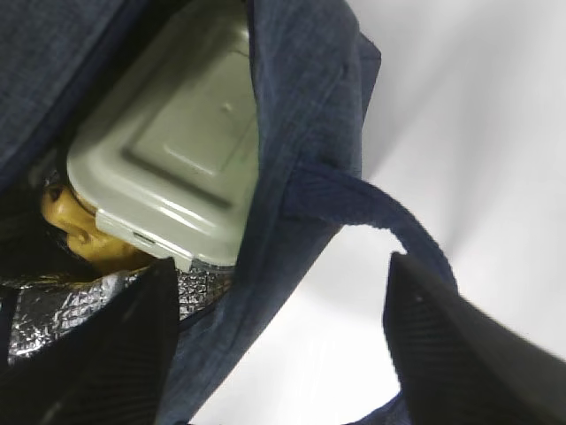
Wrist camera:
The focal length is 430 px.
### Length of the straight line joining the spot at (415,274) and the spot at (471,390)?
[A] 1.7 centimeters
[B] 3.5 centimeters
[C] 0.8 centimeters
B

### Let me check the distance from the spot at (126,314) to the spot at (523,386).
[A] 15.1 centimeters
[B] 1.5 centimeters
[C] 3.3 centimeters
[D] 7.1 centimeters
D

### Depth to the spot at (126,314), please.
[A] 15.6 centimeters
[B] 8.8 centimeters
B

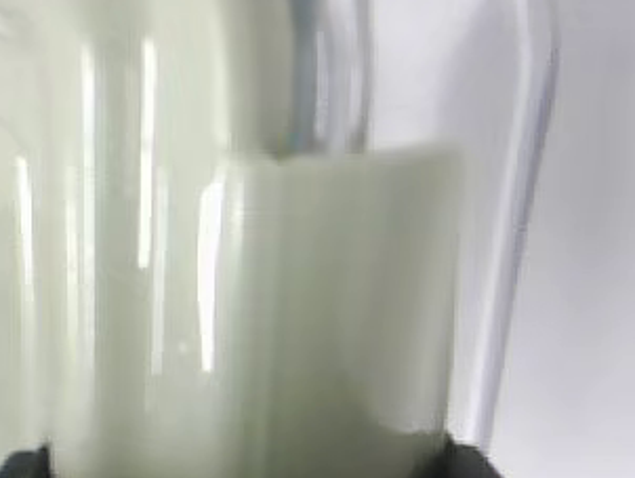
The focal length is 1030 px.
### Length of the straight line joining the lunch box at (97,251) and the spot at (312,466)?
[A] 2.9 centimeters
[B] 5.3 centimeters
A

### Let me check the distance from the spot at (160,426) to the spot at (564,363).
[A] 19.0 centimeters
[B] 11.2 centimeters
A

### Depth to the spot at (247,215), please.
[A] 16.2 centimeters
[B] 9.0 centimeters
B

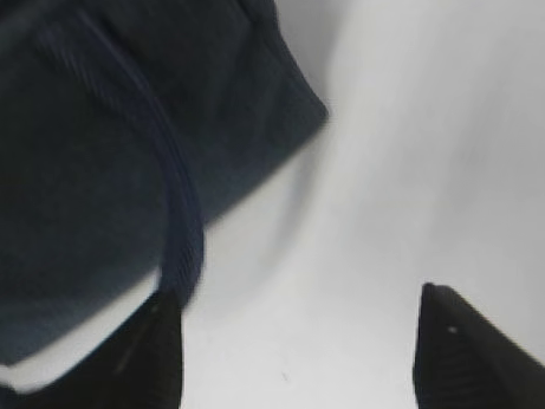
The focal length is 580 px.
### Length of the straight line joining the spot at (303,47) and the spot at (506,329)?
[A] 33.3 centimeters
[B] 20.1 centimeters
B

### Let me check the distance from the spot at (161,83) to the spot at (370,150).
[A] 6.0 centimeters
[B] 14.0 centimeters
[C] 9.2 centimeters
B

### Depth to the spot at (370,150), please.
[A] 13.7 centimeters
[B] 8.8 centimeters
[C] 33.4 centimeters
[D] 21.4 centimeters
C

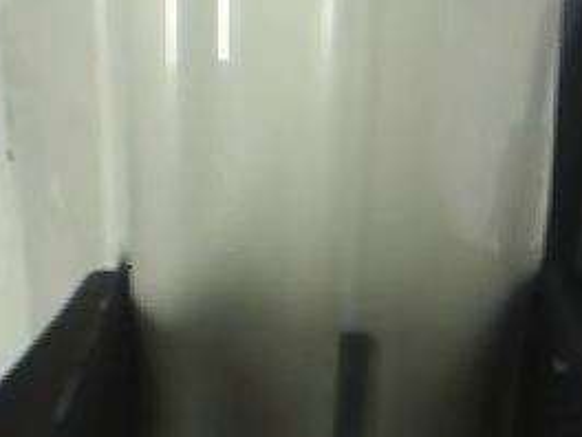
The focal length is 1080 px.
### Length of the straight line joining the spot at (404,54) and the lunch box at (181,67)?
2.0 centimeters.

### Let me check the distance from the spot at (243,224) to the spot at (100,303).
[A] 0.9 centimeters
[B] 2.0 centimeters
B

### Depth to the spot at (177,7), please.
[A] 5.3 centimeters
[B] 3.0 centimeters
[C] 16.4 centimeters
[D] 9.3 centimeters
D

